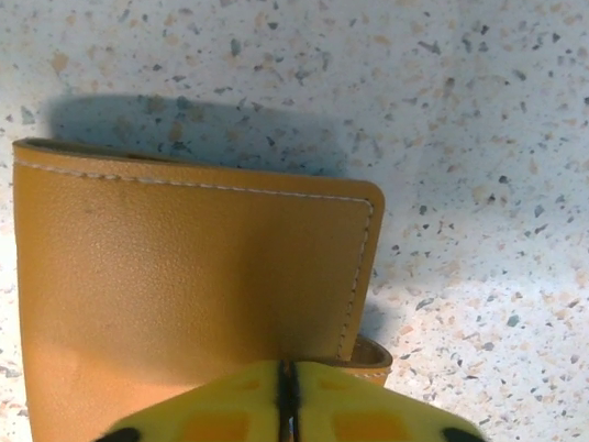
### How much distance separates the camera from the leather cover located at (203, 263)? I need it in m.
The leather cover located at (203, 263) sits about 0.086 m away.

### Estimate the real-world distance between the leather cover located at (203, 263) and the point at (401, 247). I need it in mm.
My estimate is 52 mm.

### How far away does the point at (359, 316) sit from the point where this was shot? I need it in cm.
9.6 cm or so.

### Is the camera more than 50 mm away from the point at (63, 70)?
Yes

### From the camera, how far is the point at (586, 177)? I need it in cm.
Around 11.0 cm.

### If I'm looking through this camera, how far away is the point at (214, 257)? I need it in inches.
Roughly 3.4 in.

